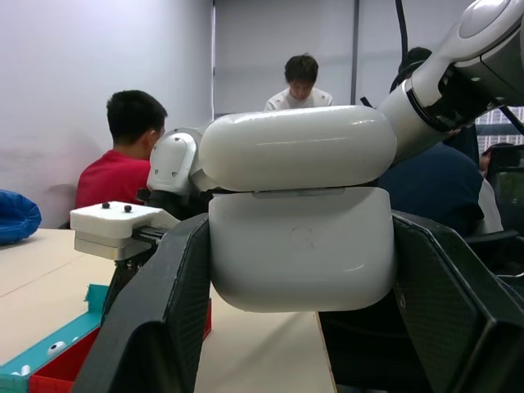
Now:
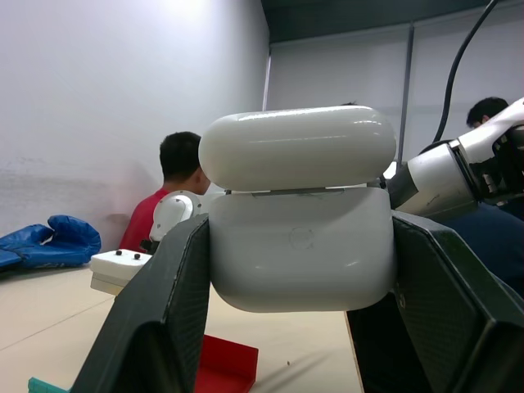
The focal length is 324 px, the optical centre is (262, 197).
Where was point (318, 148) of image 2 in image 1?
moved
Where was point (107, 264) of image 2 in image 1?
moved
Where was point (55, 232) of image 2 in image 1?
out of view
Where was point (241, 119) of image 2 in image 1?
moved
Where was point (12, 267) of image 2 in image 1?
out of view
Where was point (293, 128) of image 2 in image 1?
moved
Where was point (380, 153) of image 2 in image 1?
on the gripper
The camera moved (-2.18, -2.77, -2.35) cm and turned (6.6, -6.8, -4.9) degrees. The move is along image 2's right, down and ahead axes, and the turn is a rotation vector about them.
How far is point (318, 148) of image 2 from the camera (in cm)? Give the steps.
Same point in image 1: it moved, so can't triangulate
Depth by eye ≈ 8.2 cm
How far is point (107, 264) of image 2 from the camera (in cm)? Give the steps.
Same point in image 1: it moved, so can't triangulate
Depth by eye ≈ 27.7 cm
